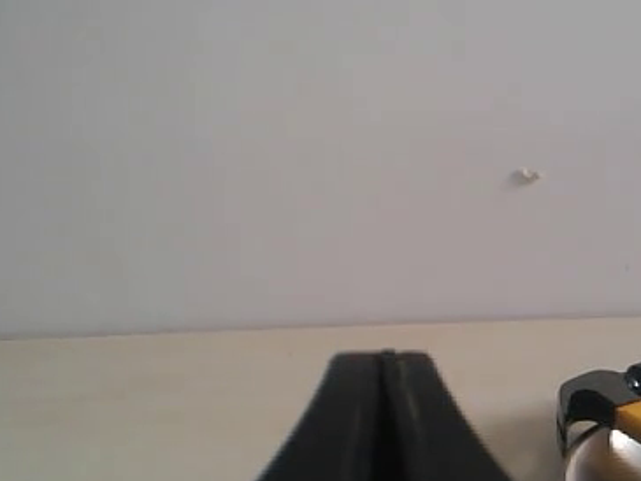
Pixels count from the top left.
I want to know how far pixel column 540, row 153 is from the camera. Use centimetres.
The range from the camera to pixel column 540, row 153 is 65.0 cm.
Compute the depth of pixel column 144, row 116 in camera coordinates. Use centimetres.
The distance from the camera to pixel column 144, row 116 is 63.8 cm.
camera to pixel column 143, row 446 longer than camera to pixel column 418, row 237? (yes/no)
No.
Looking at this photo, what's the depth of pixel column 355, row 60 (centimetres)?
Measured from the camera, pixel column 355, row 60 is 62.0 cm away.
